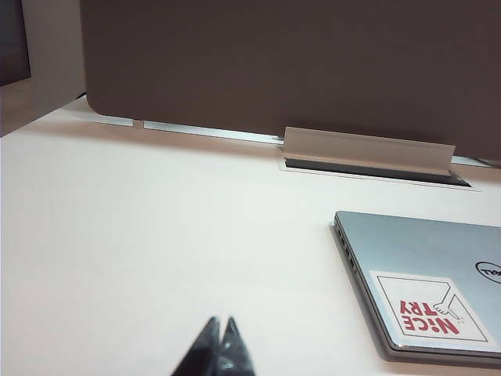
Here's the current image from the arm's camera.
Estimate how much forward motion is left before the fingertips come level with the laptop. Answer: 23.0 centimeters
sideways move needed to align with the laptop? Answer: 19.1 centimeters to the right
